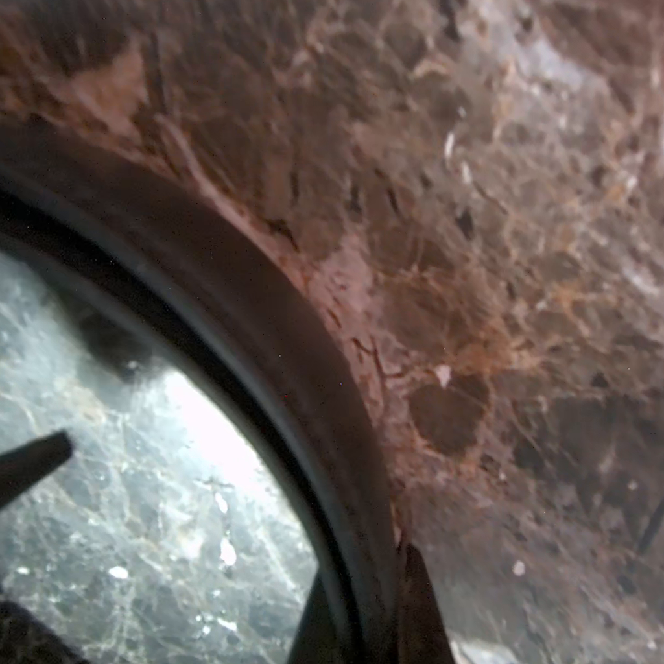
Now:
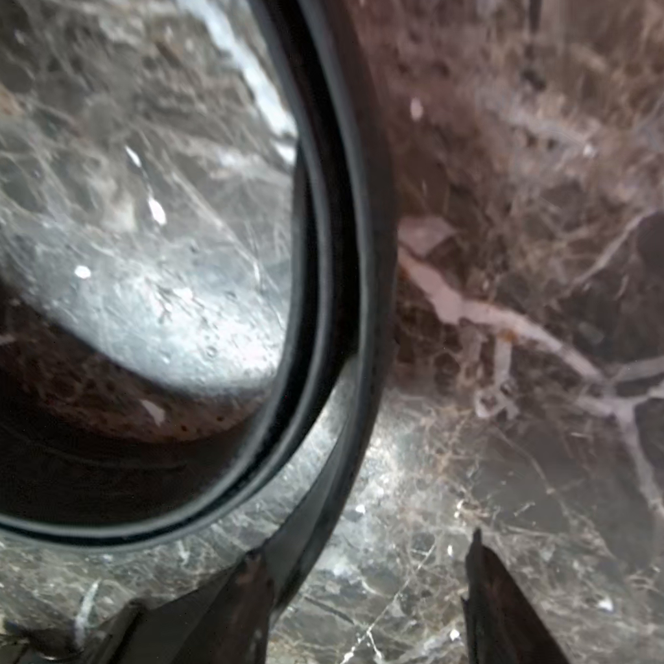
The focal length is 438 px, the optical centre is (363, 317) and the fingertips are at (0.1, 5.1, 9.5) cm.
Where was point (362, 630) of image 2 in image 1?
out of view
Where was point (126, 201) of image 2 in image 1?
[197, 534]
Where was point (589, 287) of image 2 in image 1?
out of view
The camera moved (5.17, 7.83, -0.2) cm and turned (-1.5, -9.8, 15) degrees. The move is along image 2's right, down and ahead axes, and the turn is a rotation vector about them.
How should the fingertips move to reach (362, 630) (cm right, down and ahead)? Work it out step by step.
Match in image 1: out of view, so can't triangulate
Estimated depth ≈ 14.2 cm
Right of the camera ≈ 0.0 cm
Down from the camera ≈ 9.5 cm
Offset = (right, down, depth) − fingertips = (0.0, 9.5, 14.2) − (0.1, 5.1, 9.5) = (-0.1, 4.4, 4.7) cm
Between the fingers? no
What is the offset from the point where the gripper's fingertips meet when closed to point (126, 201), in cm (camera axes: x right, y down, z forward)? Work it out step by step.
Match in image 1: (197, 534)
Lens distortion: small
Without the rotation = (197, 534) rotated by (1.5, 9.8, -15) degrees = (335, 537)
Parallax in y = 537 − 201 = 336 px
Pixels from centre = 537 − 317 = 220 px
Depth = (focal length × move down − pixels from centre × move ahead) / parallax = (438 × 7.83 − 220 × (-0.2)) / 336 = (3429.54 − (-44)) / 336 = 3473.54 / 336 = 10.3 cm
Right of the camera ≈ -5.6 cm
Down from the camera ≈ -2.5 cm
Offset = (right, down, depth) − fingertips = (-5.6, -2.5, 10.3) − (0.1, 5.1, 9.5) = (-5.7, -7.6, 0.8) cm
Between the fingers? no
